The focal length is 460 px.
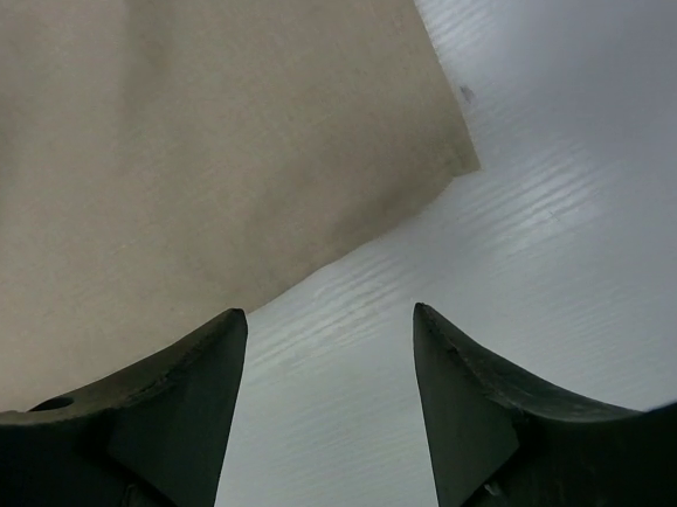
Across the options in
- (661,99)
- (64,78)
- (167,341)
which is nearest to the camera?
(661,99)

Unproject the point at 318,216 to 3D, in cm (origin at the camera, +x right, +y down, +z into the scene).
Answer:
(-0.9, -1.7, 21.1)

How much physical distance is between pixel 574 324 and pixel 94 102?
242 mm

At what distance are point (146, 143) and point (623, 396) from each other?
0.257m

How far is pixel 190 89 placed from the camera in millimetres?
201

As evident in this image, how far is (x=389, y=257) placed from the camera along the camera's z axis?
8.42 inches

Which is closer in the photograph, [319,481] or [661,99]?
[661,99]

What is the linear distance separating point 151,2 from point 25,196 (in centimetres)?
11.3

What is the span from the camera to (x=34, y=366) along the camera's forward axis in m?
0.259

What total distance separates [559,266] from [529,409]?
15.6cm

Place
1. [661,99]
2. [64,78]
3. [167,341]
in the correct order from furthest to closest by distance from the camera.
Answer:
[167,341] > [64,78] > [661,99]

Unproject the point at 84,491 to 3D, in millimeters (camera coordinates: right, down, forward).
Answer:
(-33, 31, 60)

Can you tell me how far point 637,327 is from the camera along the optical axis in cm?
21.0

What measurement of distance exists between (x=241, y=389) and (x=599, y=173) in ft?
0.660

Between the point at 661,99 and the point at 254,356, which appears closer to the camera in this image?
the point at 661,99

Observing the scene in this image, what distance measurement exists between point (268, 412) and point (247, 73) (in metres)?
0.171

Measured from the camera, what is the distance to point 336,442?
0.821 feet

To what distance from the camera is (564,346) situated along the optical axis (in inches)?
8.55

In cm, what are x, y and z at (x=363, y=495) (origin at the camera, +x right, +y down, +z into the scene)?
(1.4, 13.8, 26.0)

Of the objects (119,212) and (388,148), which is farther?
(119,212)

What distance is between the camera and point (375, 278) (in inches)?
8.58

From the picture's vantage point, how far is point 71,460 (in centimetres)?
5.6

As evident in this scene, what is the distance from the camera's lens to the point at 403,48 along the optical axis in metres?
0.186
